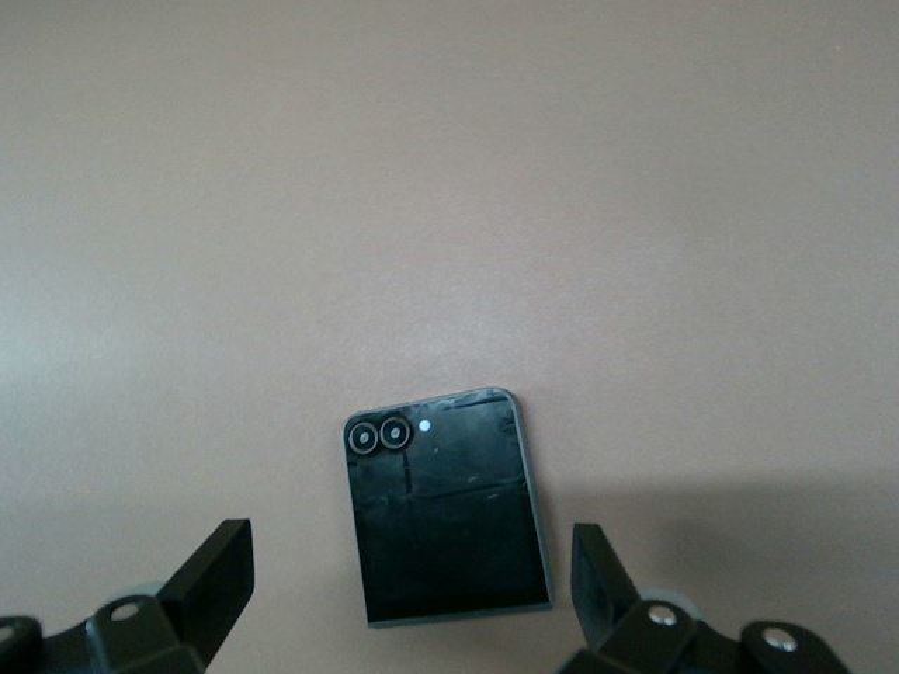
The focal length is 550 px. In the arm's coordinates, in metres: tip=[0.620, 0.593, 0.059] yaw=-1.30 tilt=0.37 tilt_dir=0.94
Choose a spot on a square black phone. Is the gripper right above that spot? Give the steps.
Square black phone: at (441, 487)
Spot straight below the gripper: (455, 512)
Offset right in the picture ≈ -0.005 m
Offset up in the picture ≈ 0.010 m
Picture right, in the arm's axes = (cos(yaw), sin(yaw)) = (cos(-1.30), sin(-1.30)) = (0.267, -0.964)
Picture up, in the arm's axes = (-sin(yaw), cos(yaw)) = (0.964, 0.267)
Move = offset right * picture right + offset up * picture up = -0.005 * (0.267, -0.964) + 0.010 * (0.964, 0.267) = (0.008, 0.007) m
Goal = tip + move = (0.620, 0.593) + (0.008, 0.007) = (0.628, 0.600) m
Length of the move = sqrt(0.008^2 + 0.007^2) = 0.011 m
Lined up (within 0.02 m)? 0.011 < 0.02, so yes
